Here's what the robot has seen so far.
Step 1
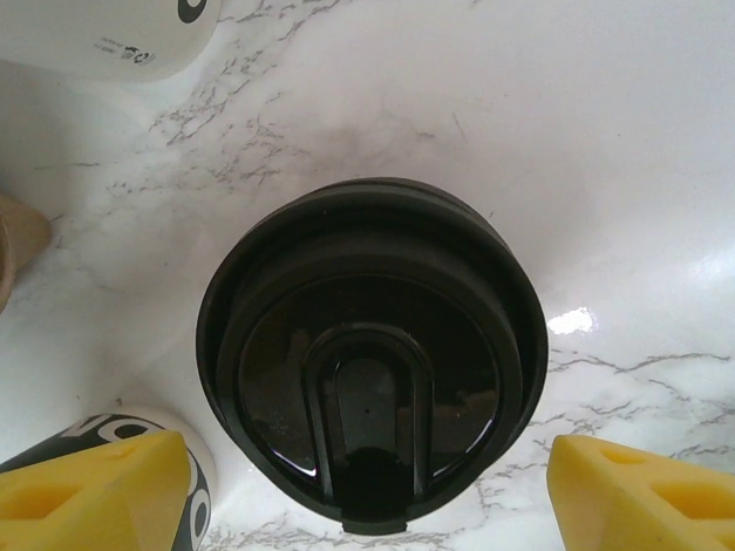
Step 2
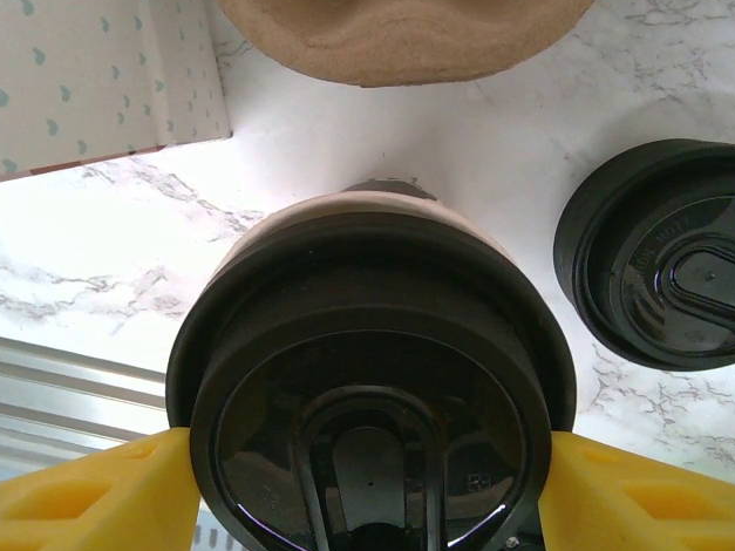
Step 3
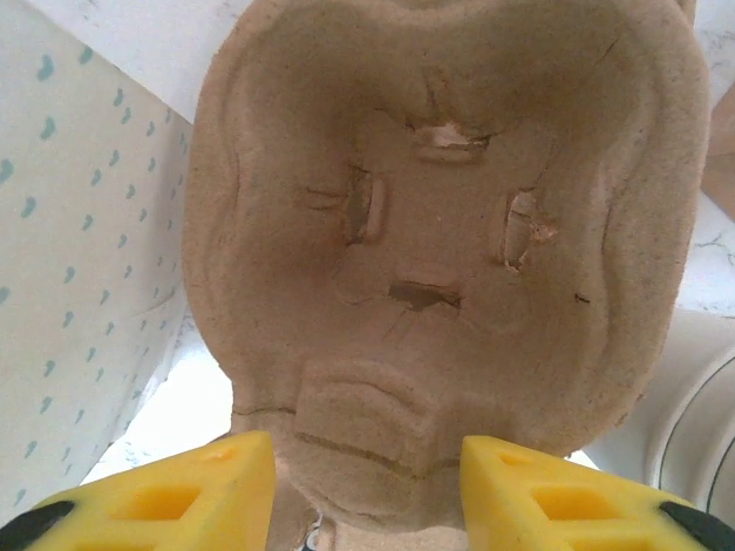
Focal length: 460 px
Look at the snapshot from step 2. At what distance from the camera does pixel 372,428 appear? 8.1 cm.
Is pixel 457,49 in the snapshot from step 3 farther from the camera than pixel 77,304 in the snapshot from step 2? No.
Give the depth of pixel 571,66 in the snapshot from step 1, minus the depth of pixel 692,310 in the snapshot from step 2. -2.2 cm.
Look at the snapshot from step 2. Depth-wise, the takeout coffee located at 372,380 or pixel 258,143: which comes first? The takeout coffee located at 372,380.
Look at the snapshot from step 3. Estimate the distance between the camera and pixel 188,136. 12.8 cm.
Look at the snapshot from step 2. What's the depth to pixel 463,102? 19.4 cm.
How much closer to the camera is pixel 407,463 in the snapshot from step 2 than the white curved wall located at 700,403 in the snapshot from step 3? 4.1 cm.
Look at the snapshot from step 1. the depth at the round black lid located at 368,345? 10.0 cm.
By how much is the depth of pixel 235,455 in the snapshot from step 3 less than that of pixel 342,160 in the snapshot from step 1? 7.9 cm.
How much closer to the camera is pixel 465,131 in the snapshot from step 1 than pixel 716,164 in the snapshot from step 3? 6.5 cm.
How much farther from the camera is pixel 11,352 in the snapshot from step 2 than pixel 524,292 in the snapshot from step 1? 14.4 cm.
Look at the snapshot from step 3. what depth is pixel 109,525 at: 5.9 cm.
